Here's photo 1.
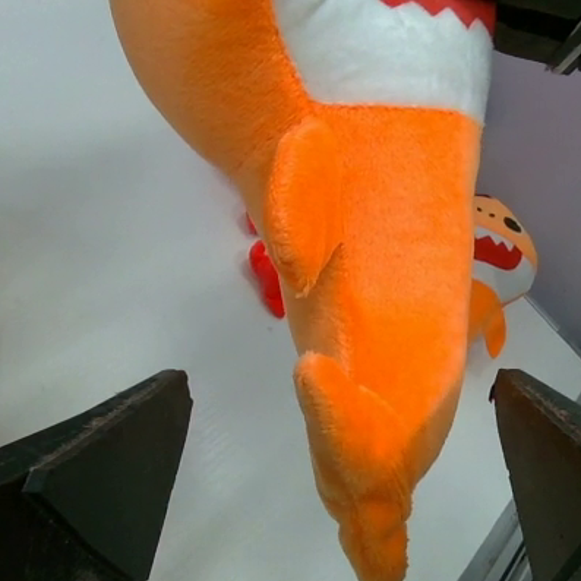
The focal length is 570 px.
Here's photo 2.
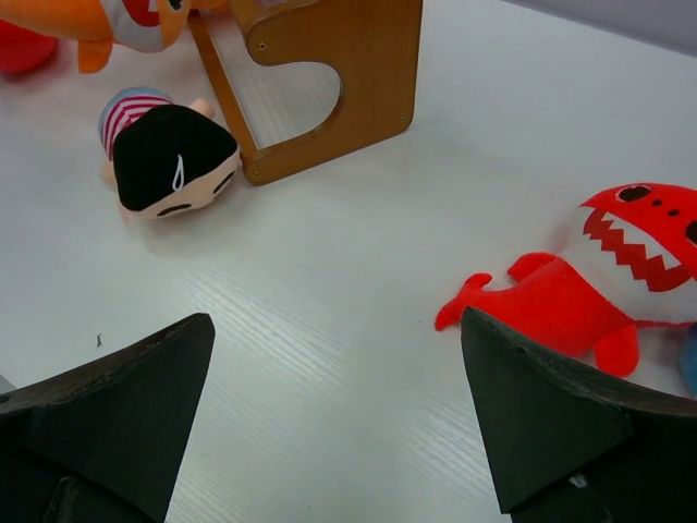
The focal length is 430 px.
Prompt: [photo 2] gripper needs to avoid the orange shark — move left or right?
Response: right

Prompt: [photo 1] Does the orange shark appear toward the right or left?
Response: right

